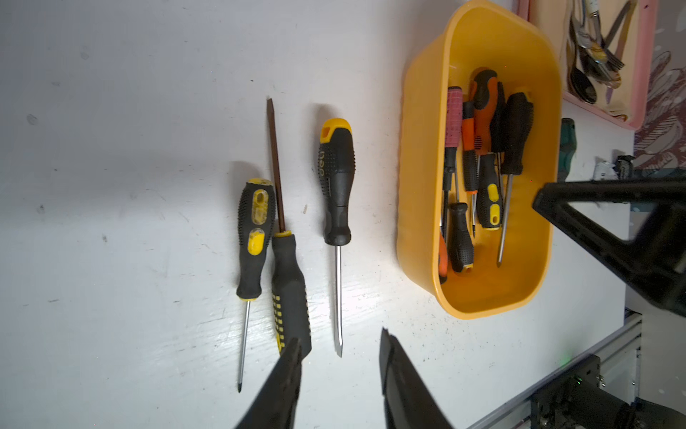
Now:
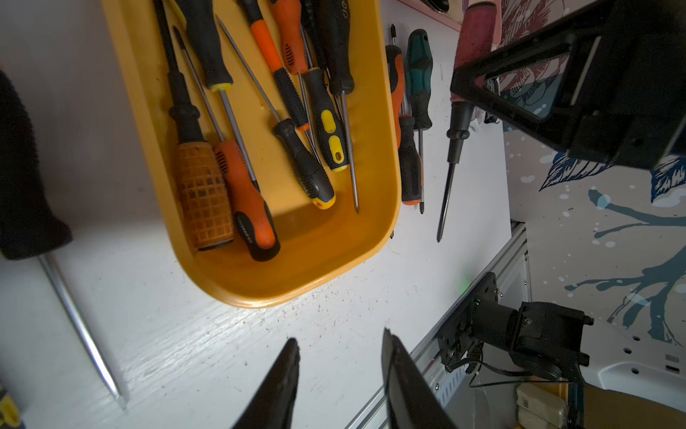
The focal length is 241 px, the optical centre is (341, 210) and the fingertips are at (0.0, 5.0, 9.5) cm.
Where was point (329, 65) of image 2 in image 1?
[504, 151]
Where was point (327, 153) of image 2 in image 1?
[486, 215]
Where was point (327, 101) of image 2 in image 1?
[495, 178]
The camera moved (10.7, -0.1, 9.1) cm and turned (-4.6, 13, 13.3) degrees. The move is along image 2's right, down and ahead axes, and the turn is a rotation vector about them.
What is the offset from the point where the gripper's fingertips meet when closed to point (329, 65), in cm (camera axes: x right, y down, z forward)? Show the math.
Same point in image 1: (504, 151)
Lens distortion: small
With the camera's turn undone = (504, 151) rotated by (4.6, -13, -13.3) degrees = (420, 110)
Parallax in x = 420 - 329 = 91 px
Pixels from centre = 420 - 341 = 79 px
Depth = (focal length × move right - pixels from centre × move ahead) / parallax = (241 × 10.7 - 79 × 9.1) / 91 = (2578.7 - 718.9) / 91 = 1859.8 / 91 = 20.4 cm
Right of the camera ≈ -1.0 cm
Down from the camera ≈ -11.5 cm
Offset = (right, down, depth) - fingertips = (-1.0, -11.5, 20.4) - (0.0, 5.0, 9.5) = (-1.0, -16.5, 10.9) cm
Between the fingers? no
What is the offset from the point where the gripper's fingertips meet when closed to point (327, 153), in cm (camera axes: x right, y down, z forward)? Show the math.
Same point in image 1: (486, 215)
Lens distortion: small
With the camera's turn undone = (486, 215) rotated by (4.6, -13, -13.3) degrees = (416, 172)
Parallax in x = 416 - 327 = 89 px
Pixels from centre = 416 - 341 = 75 px
Depth = (focal length × move right - pixels from centre × move ahead) / parallax = (241 × 10.7 - 75 × 9.1) / 89 = (2578.7 - 682.5) / 89 = 1896.2 / 89 = 21.3 cm
Right of the camera ≈ -1.3 cm
Down from the camera ≈ -4.7 cm
Offset = (right, down, depth) - fingertips = (-1.3, -4.7, 21.3) - (0.0, 5.0, 9.5) = (-1.3, -9.7, 11.8) cm
Between the fingers? no
